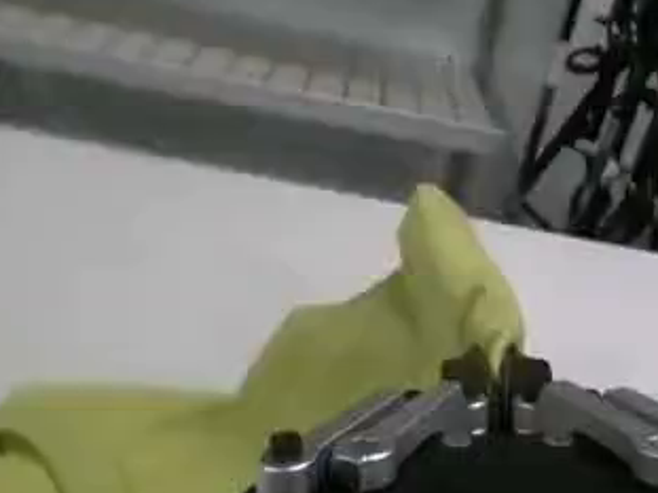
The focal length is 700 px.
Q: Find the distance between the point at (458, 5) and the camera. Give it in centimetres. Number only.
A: 129
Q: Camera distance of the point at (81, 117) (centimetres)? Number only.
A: 140
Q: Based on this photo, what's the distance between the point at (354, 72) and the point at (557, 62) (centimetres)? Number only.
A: 41
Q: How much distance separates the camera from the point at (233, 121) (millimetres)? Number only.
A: 1396
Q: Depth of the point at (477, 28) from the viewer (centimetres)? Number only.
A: 129
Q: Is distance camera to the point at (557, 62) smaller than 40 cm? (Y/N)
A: N.
